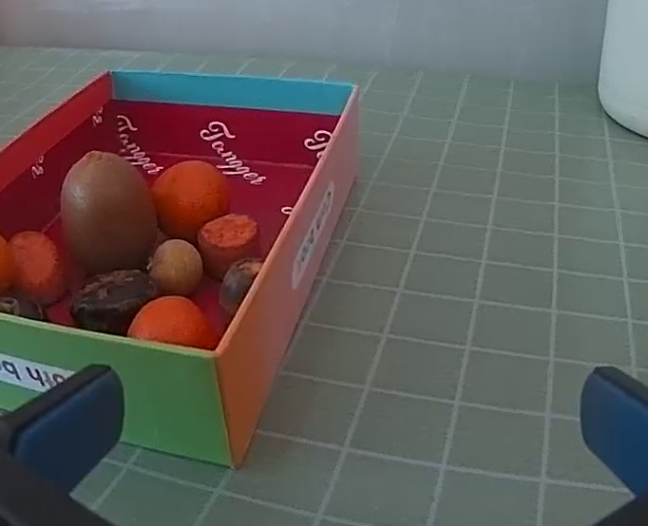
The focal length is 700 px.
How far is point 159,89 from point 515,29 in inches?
12.22

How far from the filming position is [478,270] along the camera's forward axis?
0.346 meters

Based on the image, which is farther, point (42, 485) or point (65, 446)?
point (65, 446)

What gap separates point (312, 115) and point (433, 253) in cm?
11.8

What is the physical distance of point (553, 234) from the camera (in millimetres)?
370

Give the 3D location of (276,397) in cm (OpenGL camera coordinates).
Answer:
(-1.9, -5.4, -27.9)

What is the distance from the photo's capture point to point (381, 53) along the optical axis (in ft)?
1.995

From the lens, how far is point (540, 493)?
0.765ft

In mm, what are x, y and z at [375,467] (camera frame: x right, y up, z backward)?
(18, -74, -248)

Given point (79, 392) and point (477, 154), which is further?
point (477, 154)

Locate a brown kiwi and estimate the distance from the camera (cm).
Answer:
(108, 210), 31.2 cm

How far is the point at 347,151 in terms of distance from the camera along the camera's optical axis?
37.5 centimetres

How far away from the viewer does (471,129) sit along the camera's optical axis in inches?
18.82

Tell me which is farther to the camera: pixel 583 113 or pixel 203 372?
pixel 583 113

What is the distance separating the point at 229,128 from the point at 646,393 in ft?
1.170

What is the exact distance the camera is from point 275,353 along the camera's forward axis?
28.1 centimetres

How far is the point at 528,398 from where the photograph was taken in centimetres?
27.2

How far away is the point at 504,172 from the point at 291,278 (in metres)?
0.196

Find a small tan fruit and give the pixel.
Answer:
[177,267]

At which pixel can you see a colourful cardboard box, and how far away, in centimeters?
(267, 322), 26.4 centimeters
